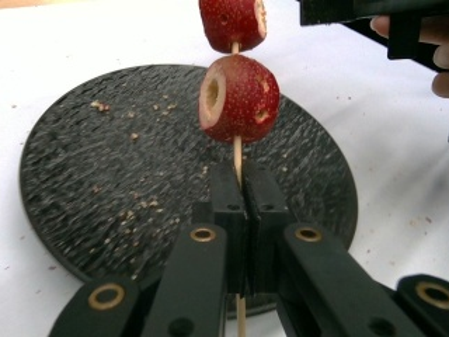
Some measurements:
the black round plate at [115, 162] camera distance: 0.194 metres
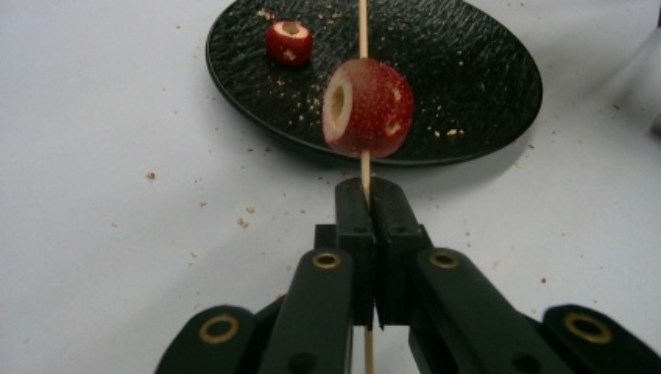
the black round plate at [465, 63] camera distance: 0.233 metres
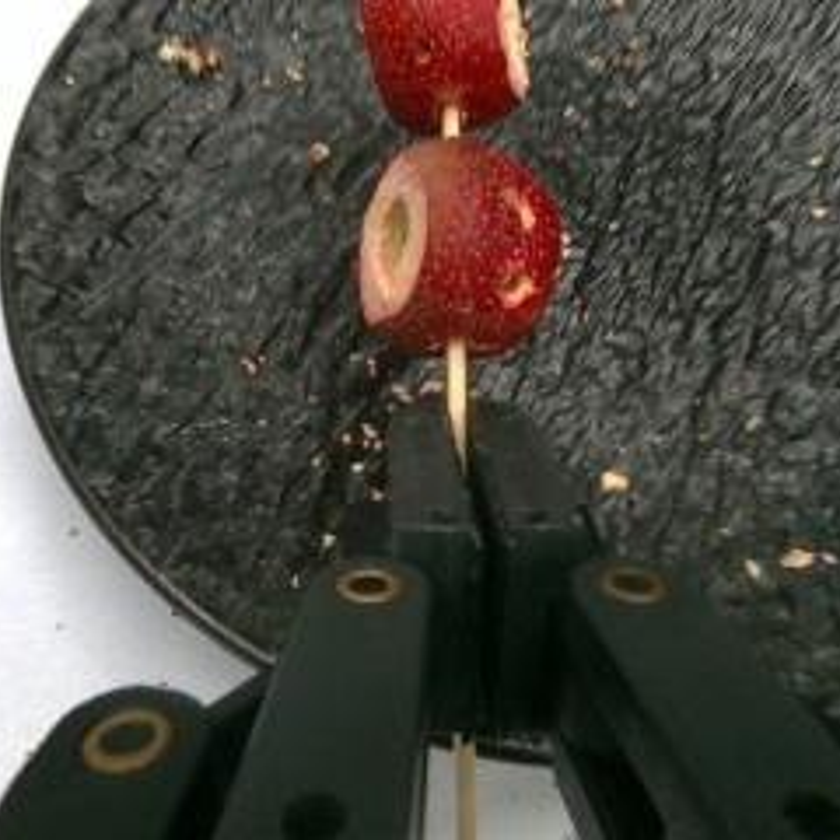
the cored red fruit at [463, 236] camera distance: 0.091 metres
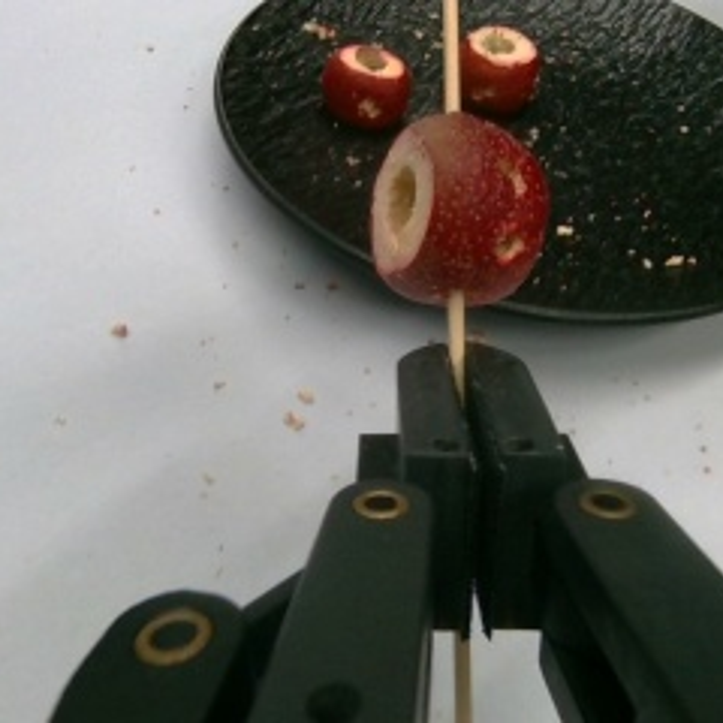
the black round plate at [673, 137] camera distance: 0.237 metres
